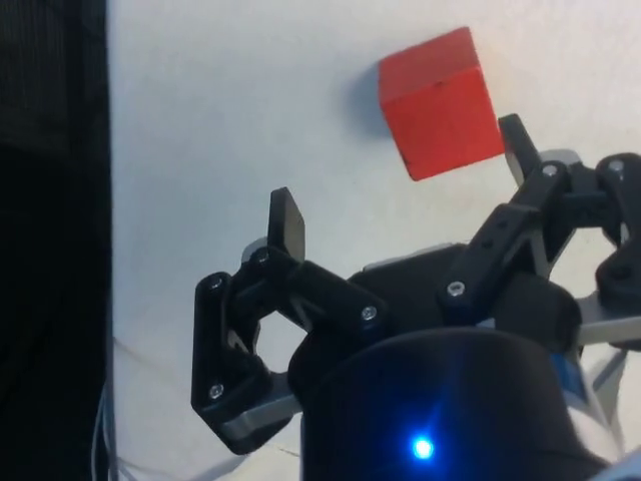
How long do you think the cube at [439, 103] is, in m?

about 0.067 metres

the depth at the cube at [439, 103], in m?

about 0.285 metres

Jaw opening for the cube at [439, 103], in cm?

about 4.8 centimetres

